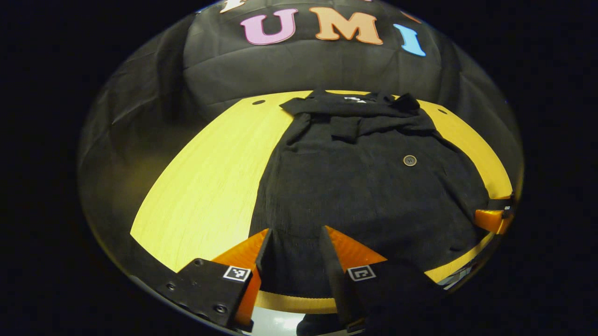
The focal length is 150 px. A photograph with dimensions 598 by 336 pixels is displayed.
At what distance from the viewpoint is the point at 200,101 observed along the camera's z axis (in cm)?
64.2

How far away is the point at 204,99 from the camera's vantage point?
2.084 ft

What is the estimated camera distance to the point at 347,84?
22.26 inches

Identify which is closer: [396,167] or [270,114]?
[396,167]

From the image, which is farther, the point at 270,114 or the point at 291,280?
the point at 270,114

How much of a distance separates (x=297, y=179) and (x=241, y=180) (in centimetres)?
8.3

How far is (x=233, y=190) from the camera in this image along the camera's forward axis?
0.616 ft

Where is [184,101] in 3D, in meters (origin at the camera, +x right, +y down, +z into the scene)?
(-0.681, -0.460, 0.586)

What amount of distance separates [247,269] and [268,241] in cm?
4.6

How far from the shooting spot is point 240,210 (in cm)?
16.3

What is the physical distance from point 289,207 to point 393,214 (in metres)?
0.12

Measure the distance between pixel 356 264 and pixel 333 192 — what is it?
0.10m

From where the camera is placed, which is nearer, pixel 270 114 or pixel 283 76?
pixel 270 114

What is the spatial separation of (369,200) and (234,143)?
0.878 feet

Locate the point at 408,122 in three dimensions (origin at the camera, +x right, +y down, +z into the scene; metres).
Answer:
(0.215, -0.106, 0.217)

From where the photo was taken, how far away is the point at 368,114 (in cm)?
24.8

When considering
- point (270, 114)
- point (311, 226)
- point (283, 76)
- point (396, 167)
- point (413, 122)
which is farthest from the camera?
point (283, 76)

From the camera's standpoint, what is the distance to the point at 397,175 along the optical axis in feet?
0.54

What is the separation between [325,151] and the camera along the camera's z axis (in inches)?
8.53

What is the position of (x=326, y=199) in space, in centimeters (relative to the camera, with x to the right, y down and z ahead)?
(3.0, 3.7, 15.8)

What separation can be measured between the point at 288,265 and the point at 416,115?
1.208ft

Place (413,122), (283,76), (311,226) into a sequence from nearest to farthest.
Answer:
(311,226), (413,122), (283,76)

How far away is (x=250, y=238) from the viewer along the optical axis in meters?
0.11
